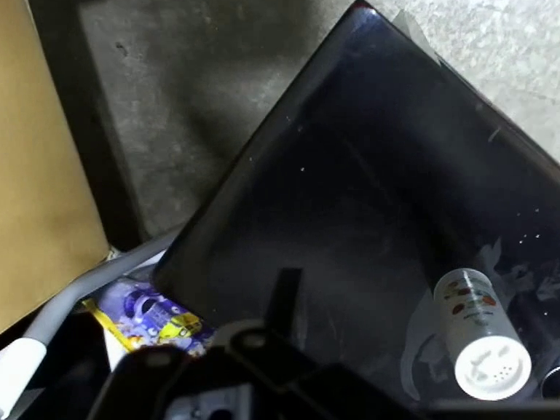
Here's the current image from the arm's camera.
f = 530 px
Question: I'd like to know how much farther the spot at <160, 159> is than the spot at <332, 185> from where the camera is. Tell me briefly.
Answer: It's 75.2 cm deeper.

Question: Where in the image do you see the tabletop, and how far from the camera (in cm)? Write "skip" for anything that's not in the picture.
Answer: <376, 173>, 33.9 cm

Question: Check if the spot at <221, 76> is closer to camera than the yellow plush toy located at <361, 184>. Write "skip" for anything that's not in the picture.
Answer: skip

Question: The spot at <483, 323> is how far from the camera? Tell me briefly.
Answer: It's about 28.0 cm away.

Question: Is there a purple-and-yellow wrapper in view?
Answer: yes

